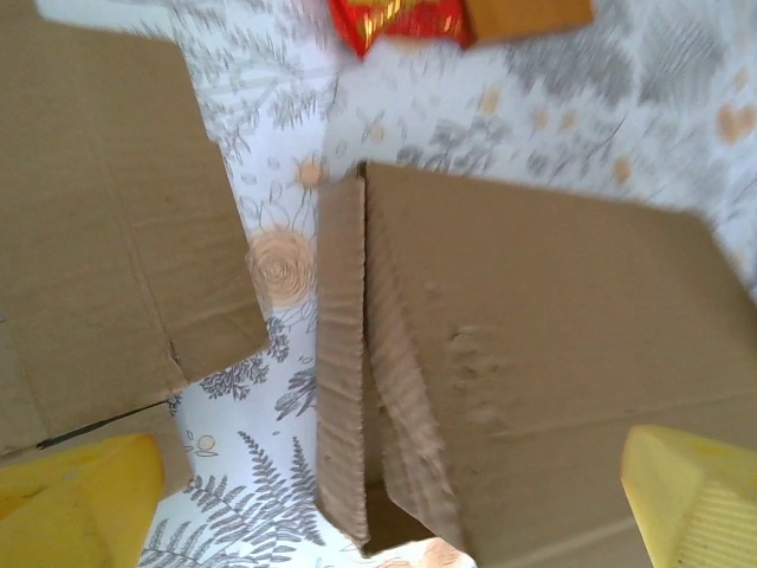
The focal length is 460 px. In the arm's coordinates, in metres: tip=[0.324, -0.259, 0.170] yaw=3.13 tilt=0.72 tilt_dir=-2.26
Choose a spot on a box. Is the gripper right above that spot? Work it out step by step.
Box: at (127, 292)
Where the gripper would land: (242, 379)
Error right in the image ≈ -0.051 m
Error up in the image ≈ 0.040 m
Image right, in the arm's axes = (cos(yaw), sin(yaw)) = (cos(3.13), sin(3.13)) = (-1.000, 0.012)
Image up, in the arm's axes = (-sin(yaw), cos(yaw)) = (-0.012, -1.000)
Move = error right × image right + error up × image up = -0.051 × (-1.000, 0.012) + 0.040 × (-0.012, -1.000) = (0.051, -0.041) m
New position = tip + move = (0.324, -0.259) + (0.051, -0.041) = (0.375, -0.300) m
Length of the move = √(0.051² + (-0.041)²) = 0.065 m
Lined up (within 0.02 m)? 0.065 ≥ 0.02, so no
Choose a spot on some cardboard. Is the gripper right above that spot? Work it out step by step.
Cardboard: at (522, 324)
Where the gripper would land: (242, 379)
Error right in the image ≈ 0.096 m
Error up in the image ≈ 0.025 m
Image right, in the arm's axes = (cos(yaw), sin(yaw)) = (cos(3.13), sin(3.13)) = (-1.000, 0.012)
Image up, in the arm's axes = (-sin(yaw), cos(yaw)) = (-0.012, -1.000)
Move = error right × image right + error up × image up = 0.096 × (-1.000, 0.012) + 0.025 × (-0.012, -1.000) = (-0.096, -0.024) m
New position = tip + move = (0.324, -0.259) + (-0.096, -0.024) = (0.228, -0.283) m
Length of the move = √((-0.096)² + (-0.024)²) = 0.099 m
Lined up (within 0.02 m)? 0.099 ≥ 0.02, so no
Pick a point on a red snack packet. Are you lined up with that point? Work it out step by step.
Red snack packet: at (361, 20)
Where the gripper would land: (242, 379)
Error right in the image ≈ 0.053 m
Error up in the image ≈ 0.186 m
Image right, in the arm's axes = (cos(yaw), sin(yaw)) = (cos(3.13), sin(3.13)) = (-1.000, 0.012)
Image up, in the arm's axes = (-sin(yaw), cos(yaw)) = (-0.012, -1.000)
Move = error right × image right + error up × image up = 0.053 × (-1.000, 0.012) + 0.186 × (-0.012, -1.000) = (-0.055, -0.185) m
New position = tip + move = (0.324, -0.259) + (-0.055, -0.185) = (0.269, -0.444) m
Length of the move = √((-0.055)² + (-0.185)²) = 0.193 m
Lined up (within 0.02 m)? 0.193 ≥ 0.02, so no
